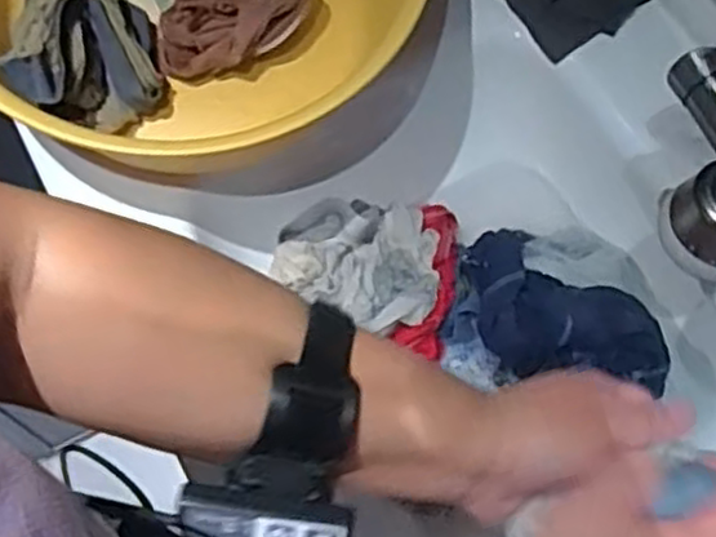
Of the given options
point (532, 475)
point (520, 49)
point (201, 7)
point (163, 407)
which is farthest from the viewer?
point (520, 49)

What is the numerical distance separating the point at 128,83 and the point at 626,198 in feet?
1.307

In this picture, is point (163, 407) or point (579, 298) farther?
point (579, 298)

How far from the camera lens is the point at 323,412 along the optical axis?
336mm

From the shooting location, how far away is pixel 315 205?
2.235 feet

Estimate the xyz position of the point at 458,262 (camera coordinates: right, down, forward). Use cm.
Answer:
(7.7, -0.4, 66.6)

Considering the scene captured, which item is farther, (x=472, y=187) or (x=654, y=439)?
(x=472, y=187)

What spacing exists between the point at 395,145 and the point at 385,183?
0.032 m

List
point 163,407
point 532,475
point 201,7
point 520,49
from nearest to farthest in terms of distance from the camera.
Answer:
1. point 163,407
2. point 532,475
3. point 201,7
4. point 520,49

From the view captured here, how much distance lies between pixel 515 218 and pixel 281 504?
445 millimetres

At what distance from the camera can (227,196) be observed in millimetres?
658

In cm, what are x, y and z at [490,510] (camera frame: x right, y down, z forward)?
(5.9, 10.7, 37.9)

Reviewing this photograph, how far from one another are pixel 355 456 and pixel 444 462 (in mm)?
38

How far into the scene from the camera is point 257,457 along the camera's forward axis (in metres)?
0.346

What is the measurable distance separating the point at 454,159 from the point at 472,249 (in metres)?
0.090

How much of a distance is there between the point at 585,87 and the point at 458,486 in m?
0.441

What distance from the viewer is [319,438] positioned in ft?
1.103

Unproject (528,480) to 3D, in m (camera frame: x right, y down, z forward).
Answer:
(0.072, 0.090, 0.363)

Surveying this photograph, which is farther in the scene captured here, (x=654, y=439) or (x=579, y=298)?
(x=579, y=298)

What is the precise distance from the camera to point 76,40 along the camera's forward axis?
588mm

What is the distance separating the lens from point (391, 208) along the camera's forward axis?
2.253 ft

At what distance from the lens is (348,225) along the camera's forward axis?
0.674m

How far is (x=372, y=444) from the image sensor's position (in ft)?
1.153
